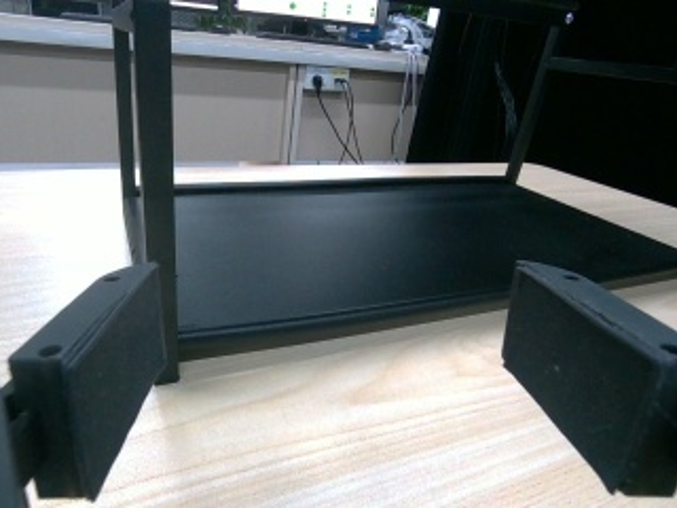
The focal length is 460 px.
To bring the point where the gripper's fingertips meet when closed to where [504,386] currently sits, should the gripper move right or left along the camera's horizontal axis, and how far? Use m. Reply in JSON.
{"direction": "right", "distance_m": 0.073}

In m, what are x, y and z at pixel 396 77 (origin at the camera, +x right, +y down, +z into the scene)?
(0.200, -0.618, 1.633)

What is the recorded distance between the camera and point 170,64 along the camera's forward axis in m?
0.132

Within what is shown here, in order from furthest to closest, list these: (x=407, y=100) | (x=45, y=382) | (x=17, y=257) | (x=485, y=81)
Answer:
1. (x=407, y=100)
2. (x=485, y=81)
3. (x=17, y=257)
4. (x=45, y=382)

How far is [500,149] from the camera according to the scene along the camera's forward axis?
1436 millimetres

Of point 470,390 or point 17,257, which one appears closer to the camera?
point 470,390

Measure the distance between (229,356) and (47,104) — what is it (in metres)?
1.333

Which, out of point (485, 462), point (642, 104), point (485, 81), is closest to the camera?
point (485, 462)

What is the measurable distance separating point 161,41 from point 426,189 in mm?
338

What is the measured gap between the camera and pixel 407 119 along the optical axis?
173.3 cm

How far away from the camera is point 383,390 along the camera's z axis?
195 millimetres

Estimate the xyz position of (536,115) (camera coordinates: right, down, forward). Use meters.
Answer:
(0.187, -0.132, 0.454)

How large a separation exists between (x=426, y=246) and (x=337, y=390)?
0.151 metres

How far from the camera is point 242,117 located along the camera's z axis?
1461 millimetres

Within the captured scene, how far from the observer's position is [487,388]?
0.674ft

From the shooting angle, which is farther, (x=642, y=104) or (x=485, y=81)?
(x=485, y=81)

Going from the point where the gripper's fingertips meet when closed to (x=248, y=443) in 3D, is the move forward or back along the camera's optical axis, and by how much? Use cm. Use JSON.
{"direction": "forward", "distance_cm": 4.5}

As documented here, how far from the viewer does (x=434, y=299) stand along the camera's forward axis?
0.791 feet

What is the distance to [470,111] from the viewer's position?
4.621 feet

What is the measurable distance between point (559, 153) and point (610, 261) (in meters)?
1.037

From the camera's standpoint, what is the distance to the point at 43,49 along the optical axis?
1135 millimetres

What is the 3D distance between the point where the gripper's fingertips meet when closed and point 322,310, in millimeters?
116

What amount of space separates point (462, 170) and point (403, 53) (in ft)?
4.119

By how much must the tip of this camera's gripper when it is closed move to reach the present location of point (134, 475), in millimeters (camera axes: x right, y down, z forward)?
(-64, 62, 26)

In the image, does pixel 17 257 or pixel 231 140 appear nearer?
pixel 17 257

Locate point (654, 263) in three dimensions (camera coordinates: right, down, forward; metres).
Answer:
(0.216, 0.007, 0.334)

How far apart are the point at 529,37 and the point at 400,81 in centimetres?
47.1
